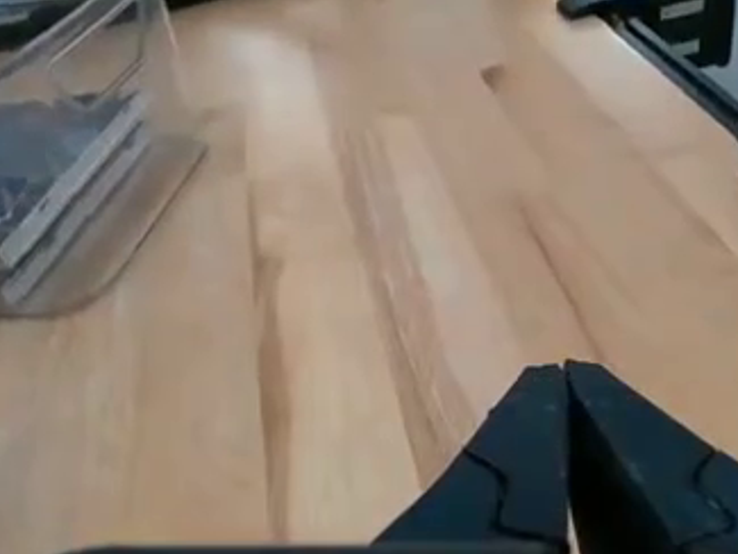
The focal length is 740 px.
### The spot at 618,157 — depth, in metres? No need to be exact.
0.35 metres

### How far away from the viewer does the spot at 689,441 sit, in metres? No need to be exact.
0.07 metres

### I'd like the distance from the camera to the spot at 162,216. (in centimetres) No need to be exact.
40 centimetres

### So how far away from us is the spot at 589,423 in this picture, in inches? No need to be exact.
3 inches

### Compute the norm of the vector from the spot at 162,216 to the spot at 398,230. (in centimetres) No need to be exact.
13 centimetres

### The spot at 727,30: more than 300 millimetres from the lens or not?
yes

